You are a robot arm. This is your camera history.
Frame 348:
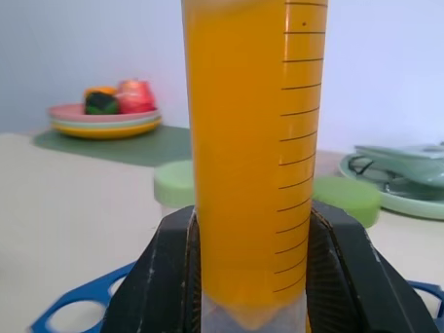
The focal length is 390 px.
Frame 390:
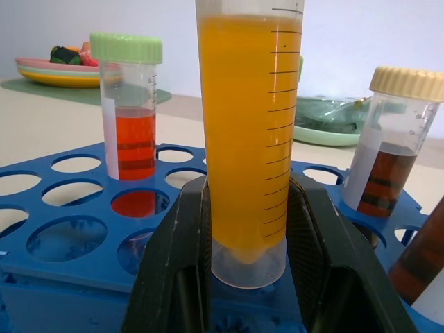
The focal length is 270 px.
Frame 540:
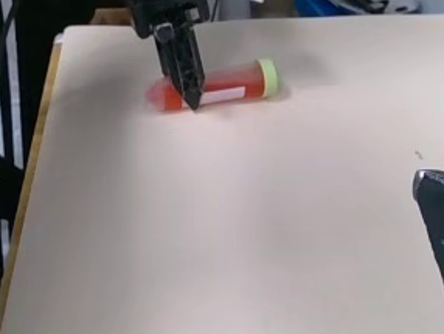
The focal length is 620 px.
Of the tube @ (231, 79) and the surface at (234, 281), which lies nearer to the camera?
the surface at (234, 281)
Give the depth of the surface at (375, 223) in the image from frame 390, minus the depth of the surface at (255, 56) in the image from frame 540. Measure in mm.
-471 millimetres
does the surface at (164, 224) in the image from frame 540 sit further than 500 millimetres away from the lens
no
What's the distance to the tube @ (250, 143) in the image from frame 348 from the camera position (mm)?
74 millimetres
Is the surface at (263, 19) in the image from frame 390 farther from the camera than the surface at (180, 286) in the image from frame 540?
no
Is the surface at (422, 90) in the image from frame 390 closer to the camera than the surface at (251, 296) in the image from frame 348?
no
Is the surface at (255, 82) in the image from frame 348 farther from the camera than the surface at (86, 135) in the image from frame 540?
no
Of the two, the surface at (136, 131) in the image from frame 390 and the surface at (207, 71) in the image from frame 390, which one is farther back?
the surface at (136, 131) in the image from frame 390
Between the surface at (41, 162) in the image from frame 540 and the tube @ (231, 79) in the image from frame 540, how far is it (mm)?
183 millimetres
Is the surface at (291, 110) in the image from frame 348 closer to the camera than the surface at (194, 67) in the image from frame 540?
yes
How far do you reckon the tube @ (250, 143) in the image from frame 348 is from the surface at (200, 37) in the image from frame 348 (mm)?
22 millimetres
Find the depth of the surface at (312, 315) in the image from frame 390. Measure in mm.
64 millimetres
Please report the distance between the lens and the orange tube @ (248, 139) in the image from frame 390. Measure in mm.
73 millimetres
